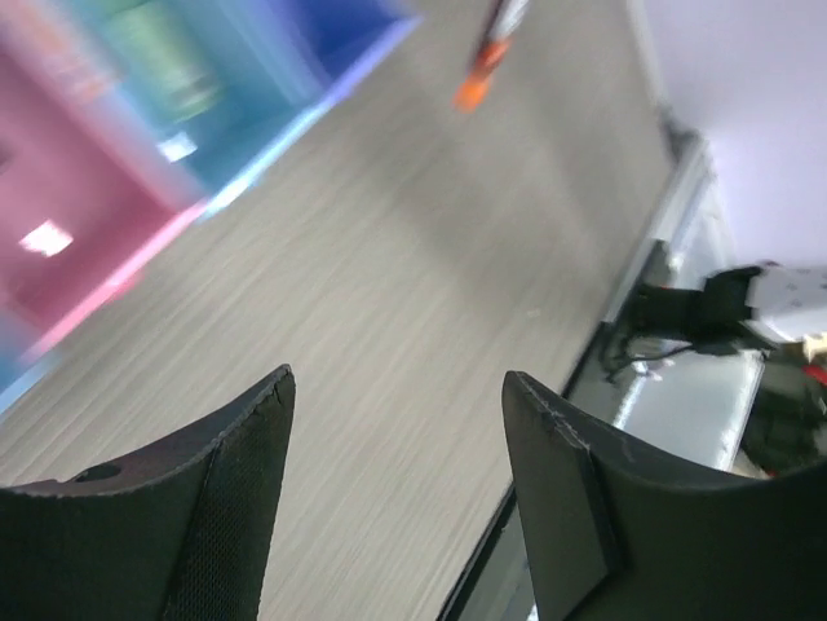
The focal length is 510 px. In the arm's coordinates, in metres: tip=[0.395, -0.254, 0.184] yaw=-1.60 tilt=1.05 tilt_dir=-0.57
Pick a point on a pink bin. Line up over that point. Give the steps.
Pink bin: at (82, 223)
Where the gripper would land: (202, 338)
Offset right in the picture ≈ -0.055 m
Offset up in the picture ≈ 0.055 m
Picture right, in the arm's axes = (cos(yaw), sin(yaw)) = (cos(-1.60), sin(-1.60)) = (-0.029, -1.000)
Picture up, in the arm's axes = (-sin(yaw), cos(yaw)) = (1.000, -0.029)
Move = offset right × picture right + offset up × picture up = -0.055 × (-0.029, -1.000) + 0.055 × (1.000, -0.029) = (0.057, 0.053) m
New position = tip + move = (0.395, -0.254) + (0.057, 0.053) = (0.452, -0.201) m
Length of the move = √(0.057² + 0.053²) = 0.078 m
Lined up already (within 0.02 m)? 0.078 ≥ 0.02, so no
